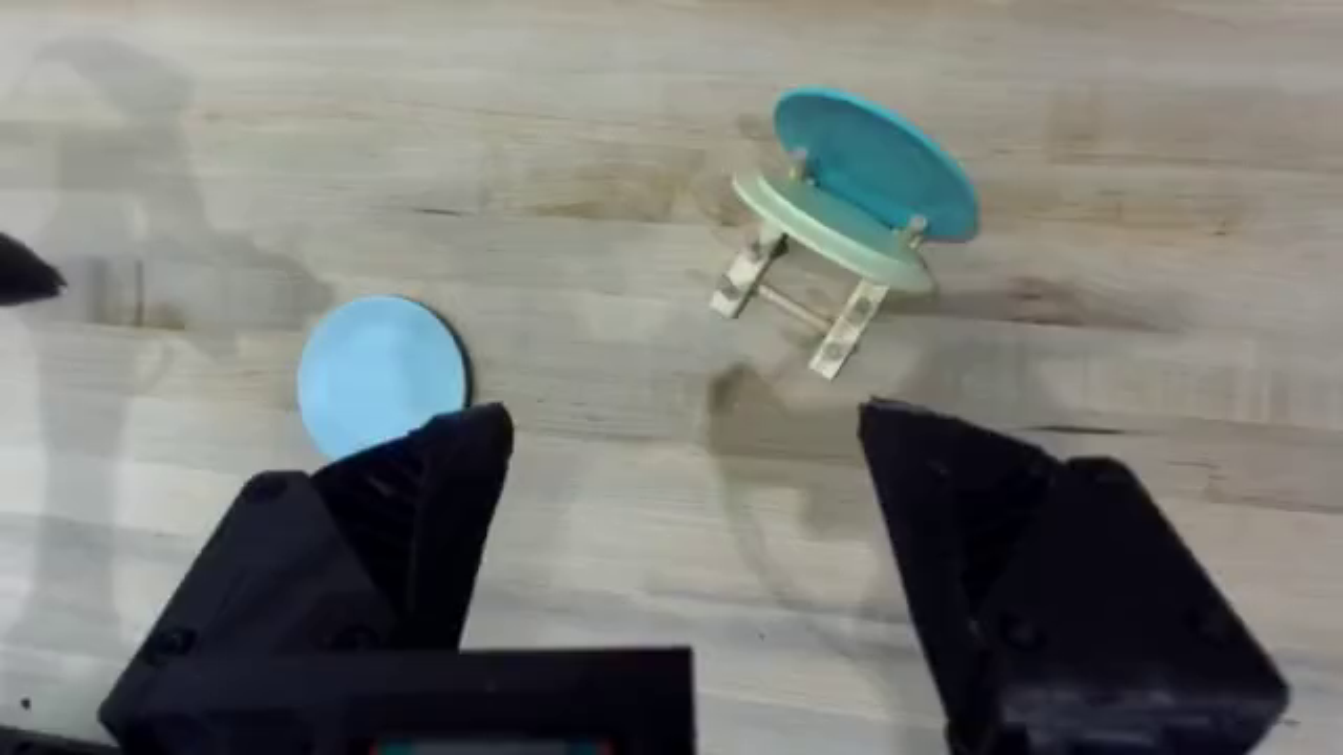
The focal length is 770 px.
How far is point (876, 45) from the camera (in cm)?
44.9
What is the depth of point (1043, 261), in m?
0.434
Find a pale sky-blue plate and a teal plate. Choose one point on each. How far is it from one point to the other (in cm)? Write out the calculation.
Pale sky-blue plate: at (385, 378), depth ≈ 49.3 cm
Teal plate: at (878, 164), depth ≈ 36.8 cm
Offset in the image plane ≈ 30.3 cm
Depth offset = 49.3 - 36.8 = 12.5 cm
Straight-line distance = sqrt(offset in the image plane^2 + depth offset^2) = sqrt(30.3^2 + 12.5^2) = 32.8 cm
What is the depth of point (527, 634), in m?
0.481
